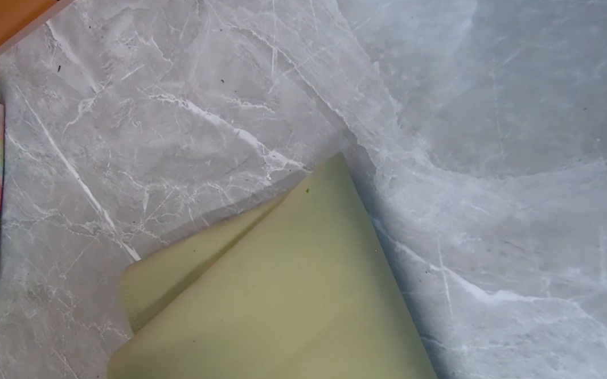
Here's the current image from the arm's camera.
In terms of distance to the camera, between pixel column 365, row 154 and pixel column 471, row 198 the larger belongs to pixel column 365, row 154.
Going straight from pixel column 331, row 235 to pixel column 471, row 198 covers 75 mm.
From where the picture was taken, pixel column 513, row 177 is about 180 mm away.
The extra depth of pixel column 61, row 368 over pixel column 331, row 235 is 150 mm.
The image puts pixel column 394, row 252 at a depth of 206 mm.
